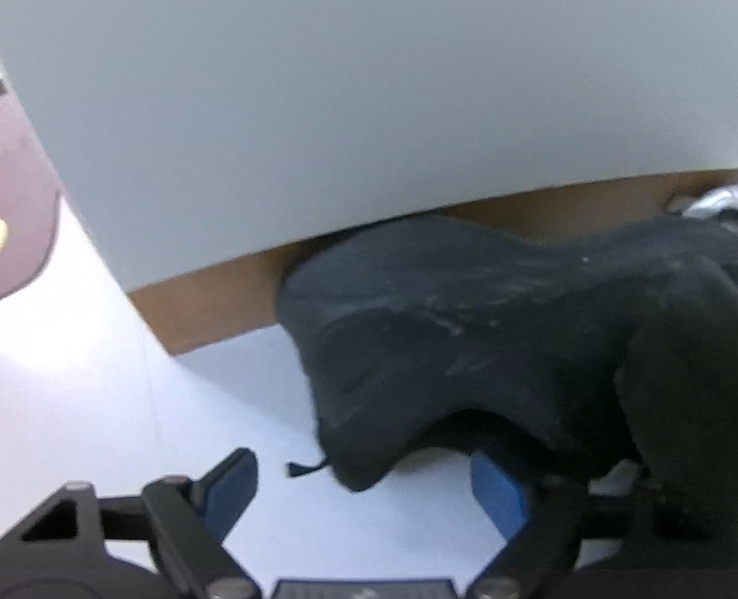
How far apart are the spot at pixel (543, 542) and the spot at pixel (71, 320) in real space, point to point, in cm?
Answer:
approx. 30.1 cm
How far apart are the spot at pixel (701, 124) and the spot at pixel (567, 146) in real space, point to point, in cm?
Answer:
approx. 12.3 cm
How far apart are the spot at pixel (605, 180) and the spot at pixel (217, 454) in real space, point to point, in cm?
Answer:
approx. 27.9 cm
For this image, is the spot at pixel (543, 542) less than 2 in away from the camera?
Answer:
no
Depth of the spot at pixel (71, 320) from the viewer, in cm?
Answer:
approx. 25.7 cm
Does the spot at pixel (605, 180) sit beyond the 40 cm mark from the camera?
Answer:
no
